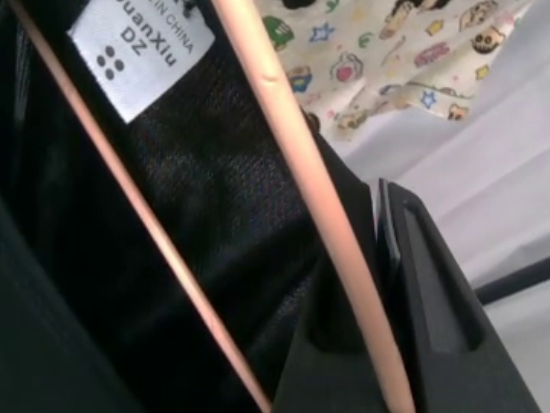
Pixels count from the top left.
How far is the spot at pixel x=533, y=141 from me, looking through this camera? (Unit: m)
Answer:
1.048 metres
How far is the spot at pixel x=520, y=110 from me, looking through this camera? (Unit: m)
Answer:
1.067 metres
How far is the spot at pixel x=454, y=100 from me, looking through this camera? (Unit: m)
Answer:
0.717 metres
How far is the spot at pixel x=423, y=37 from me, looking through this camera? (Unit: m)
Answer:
0.588 metres
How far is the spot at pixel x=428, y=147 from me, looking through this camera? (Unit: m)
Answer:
1.291 metres
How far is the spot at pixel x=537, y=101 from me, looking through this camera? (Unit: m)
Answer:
1.030 metres
